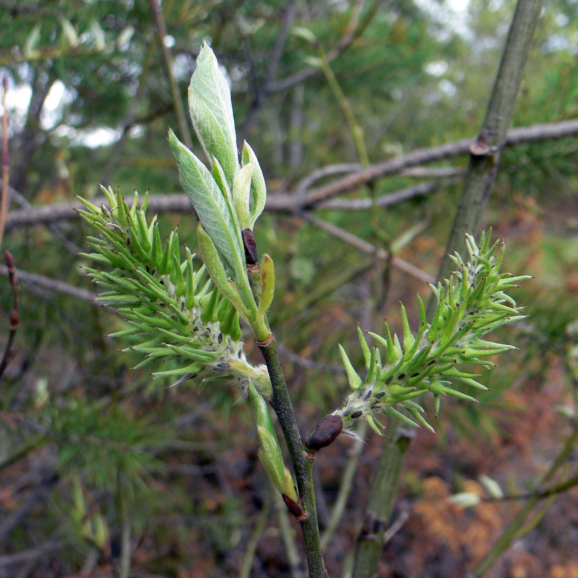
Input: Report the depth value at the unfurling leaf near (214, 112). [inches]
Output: 3.8 inches
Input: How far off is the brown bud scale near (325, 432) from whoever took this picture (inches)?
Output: 3.9 inches
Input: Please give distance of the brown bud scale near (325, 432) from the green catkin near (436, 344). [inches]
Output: 1.0 inches
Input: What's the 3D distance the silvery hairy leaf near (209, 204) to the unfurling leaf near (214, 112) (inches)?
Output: 0.6 inches
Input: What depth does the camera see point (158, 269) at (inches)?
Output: 4.1 inches
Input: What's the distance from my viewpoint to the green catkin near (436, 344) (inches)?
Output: 4.1 inches
